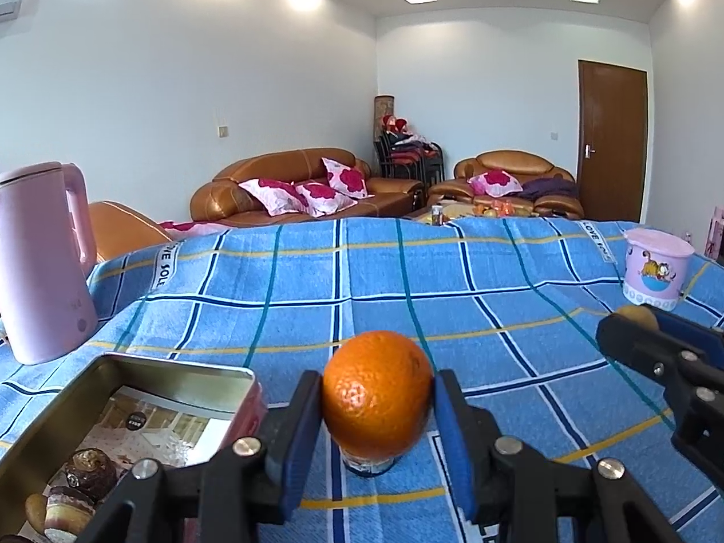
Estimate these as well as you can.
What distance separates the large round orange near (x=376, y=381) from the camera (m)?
Somewhere near 0.106m.
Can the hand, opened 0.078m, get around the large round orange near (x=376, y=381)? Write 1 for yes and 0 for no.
1
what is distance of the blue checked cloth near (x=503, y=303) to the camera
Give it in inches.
It's about 14.5in away.
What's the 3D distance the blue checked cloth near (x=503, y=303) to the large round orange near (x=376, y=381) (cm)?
They're about 29.6cm apart.
